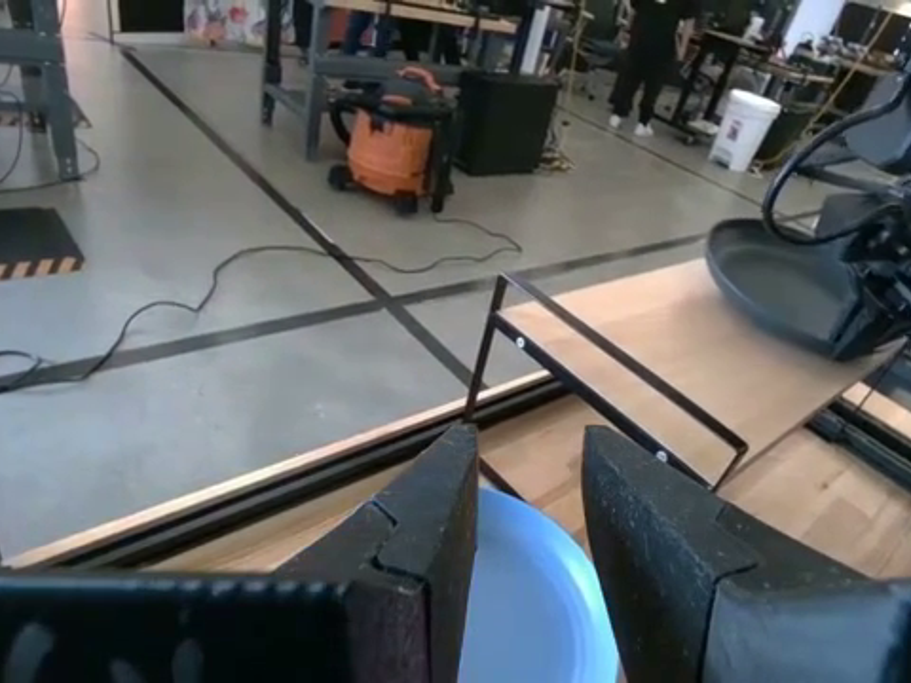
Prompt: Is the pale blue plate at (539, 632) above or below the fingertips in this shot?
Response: below

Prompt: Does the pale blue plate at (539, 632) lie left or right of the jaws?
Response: right

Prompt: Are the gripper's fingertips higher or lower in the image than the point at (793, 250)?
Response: lower

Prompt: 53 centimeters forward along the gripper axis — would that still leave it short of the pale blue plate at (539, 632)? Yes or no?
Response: no

